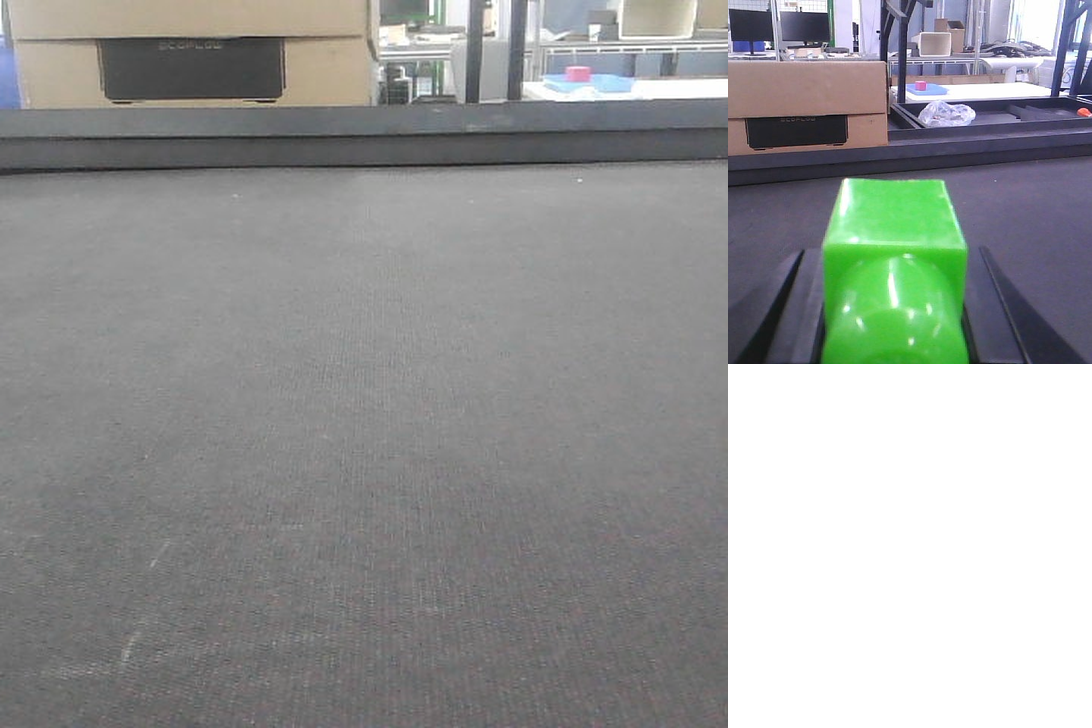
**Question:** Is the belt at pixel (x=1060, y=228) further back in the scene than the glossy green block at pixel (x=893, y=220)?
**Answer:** Yep

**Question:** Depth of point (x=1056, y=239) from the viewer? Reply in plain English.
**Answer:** Roughly 72.1cm from the viewpoint.

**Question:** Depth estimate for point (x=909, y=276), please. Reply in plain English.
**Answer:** Depth: 8.3cm.

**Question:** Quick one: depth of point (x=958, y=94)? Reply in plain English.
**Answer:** I'd estimate 230.5cm.

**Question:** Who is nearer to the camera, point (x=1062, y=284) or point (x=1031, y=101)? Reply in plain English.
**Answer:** Going with point (x=1062, y=284).

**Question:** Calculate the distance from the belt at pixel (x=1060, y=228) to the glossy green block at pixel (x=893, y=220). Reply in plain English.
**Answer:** Approximately 72.7cm.

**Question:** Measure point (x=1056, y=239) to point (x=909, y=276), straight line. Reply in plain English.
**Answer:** They're about 69.8cm apart.

